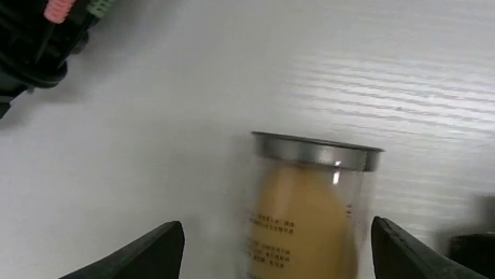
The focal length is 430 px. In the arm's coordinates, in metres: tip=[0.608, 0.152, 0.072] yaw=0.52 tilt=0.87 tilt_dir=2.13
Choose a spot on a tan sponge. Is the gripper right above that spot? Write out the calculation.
Tan sponge: at (300, 255)
Spot straight below the gripper: (276, 227)
Error right in the picture ≈ 0.009 m
Error up in the picture ≈ -0.009 m
Picture right, in the arm's axes = (cos(yaw), sin(yaw)) = (cos(0.52), sin(0.52)) = (0.868, 0.497)
Picture up, in the arm's axes = (-sin(yaw), cos(yaw)) = (-0.497, 0.868)
Move = error right * picture right + error up * picture up = 0.009 * (0.868, 0.497) + (-0.009) * (-0.497, 0.868) = (0.012, -0.003) m
New position = tip + move = (0.608, 0.152) + (0.012, -0.003) = (0.620, 0.149) m
Length of the move = sqrt(0.012^2 + (-0.003)^2) = 0.012 m
Lined up (within 0.02 m)? 0.012 < 0.02, so yes
